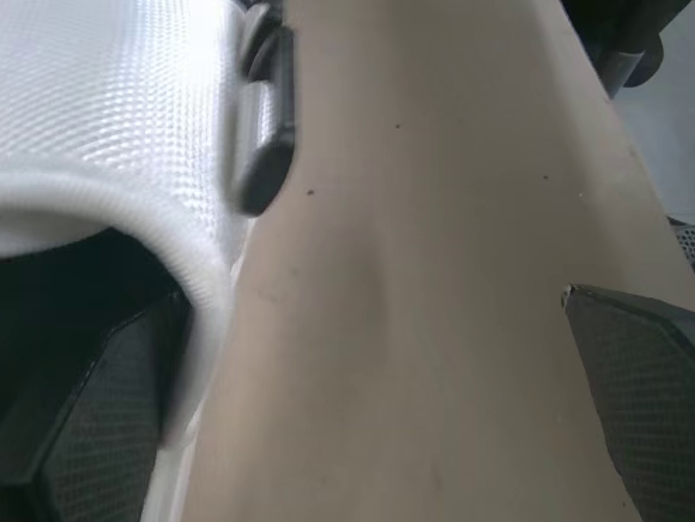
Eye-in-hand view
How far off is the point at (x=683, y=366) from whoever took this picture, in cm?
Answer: Close to 6.9 cm.
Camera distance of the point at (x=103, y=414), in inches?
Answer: Around 2.5 in.
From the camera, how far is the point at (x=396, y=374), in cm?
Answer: That's 14.7 cm.
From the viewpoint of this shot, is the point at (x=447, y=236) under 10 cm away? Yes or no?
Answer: No.
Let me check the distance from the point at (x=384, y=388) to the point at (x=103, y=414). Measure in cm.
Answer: Close to 9.0 cm.
